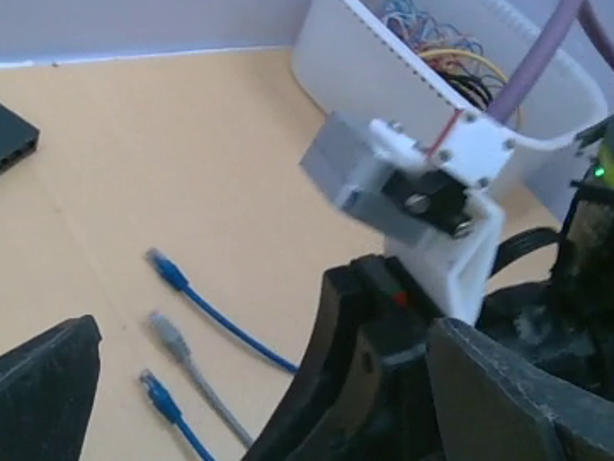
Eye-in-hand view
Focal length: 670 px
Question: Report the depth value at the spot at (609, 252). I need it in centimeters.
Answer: 22.5

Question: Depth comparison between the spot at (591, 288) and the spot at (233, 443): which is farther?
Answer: spot at (233, 443)

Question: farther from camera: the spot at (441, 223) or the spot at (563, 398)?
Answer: spot at (441, 223)

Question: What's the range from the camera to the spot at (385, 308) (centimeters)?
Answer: 23.7

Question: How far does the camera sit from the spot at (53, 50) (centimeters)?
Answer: 66.7

